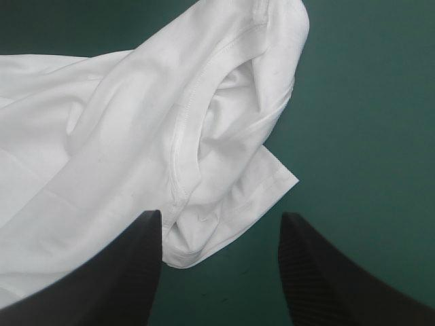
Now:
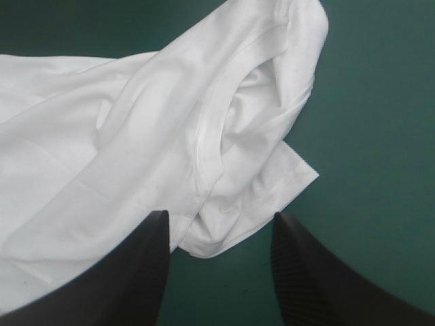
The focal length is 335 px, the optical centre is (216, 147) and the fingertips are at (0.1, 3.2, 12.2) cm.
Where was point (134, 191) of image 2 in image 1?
[109, 200]
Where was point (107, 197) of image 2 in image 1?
[79, 207]
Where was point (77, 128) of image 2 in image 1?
[47, 133]
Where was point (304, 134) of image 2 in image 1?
[283, 137]
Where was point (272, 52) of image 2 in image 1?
[251, 53]
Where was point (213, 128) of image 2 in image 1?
[190, 132]
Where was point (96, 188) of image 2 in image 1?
[67, 197]
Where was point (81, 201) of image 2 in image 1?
[52, 211]
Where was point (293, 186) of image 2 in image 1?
[272, 192]
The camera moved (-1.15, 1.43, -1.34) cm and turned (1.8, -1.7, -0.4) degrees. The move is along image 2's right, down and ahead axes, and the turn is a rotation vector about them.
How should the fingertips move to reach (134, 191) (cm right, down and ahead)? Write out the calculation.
In image 1: (109, 200)
Lens distortion: small, but the parallax is too slight for a reliable depth
Depth by eye ≈ 32.3 cm
Right of the camera = (x − centre x) × depth / focal length = (134 − 216) × 32.3 / 335 = -7.9 cm
Down from the camera = (y − centre y) × depth / focal length = (191 − 147) × 32.3 / 335 = 4.2 cm
From the fingertips = (right, down, depth) − fingertips = (-7.9, 4.2, 32.3) − (0.1, 3.2, 12.2) = (-8.0, 1.0, 20.1) cm
Would the fingertips close on that exact spot? no
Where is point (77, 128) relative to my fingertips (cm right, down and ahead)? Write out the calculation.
In image 1: (47, 133)
Lens distortion: small
Corrected for the turn = (47, 133) rotated by (-1.8, 1.7, 0.4) degrees = (59, 143)
Parallax in x = 59 − 77 = -18 px
Pixels from centre = 59 − 216 = -157 px
Depth = (focal length × move right − pixels from centre × move ahead) / parallax = (335 × (-1.15) − (-157) × (-1.34)) / (-18) = (-385.25 − 210.38) / (-18) = -595.63 / (-18) = 33.1 cm
Right of the camera ≈ -13.6 cm
Down from the camera ≈ -1.8 cm
From the fingertips = (right, down, depth) − fingertips = (-13.6, -1.8, 33.1) − (0.1, 3.2, 12.2) = (-13.7, -5.0, 20.9) cm
Would the fingertips close on that exact spot? no
